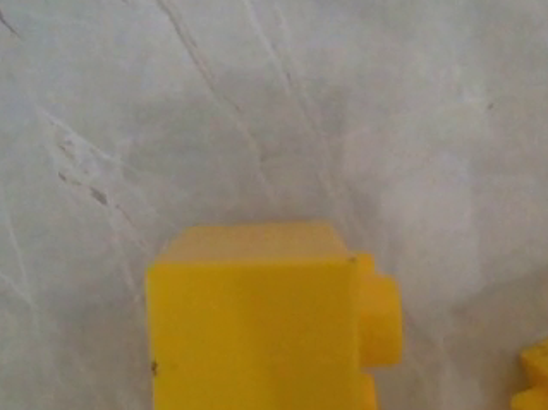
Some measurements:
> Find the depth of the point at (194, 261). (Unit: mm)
Approximately 63 millimeters.
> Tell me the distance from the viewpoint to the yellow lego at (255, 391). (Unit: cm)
Somewhere near 6.2 centimeters.
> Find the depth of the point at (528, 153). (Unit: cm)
Maybe 9.6 centimeters.
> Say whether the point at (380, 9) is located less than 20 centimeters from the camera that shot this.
Yes.
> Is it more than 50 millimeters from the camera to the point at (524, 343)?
Yes.
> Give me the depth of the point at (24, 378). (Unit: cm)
I'd say 9.5 centimeters.
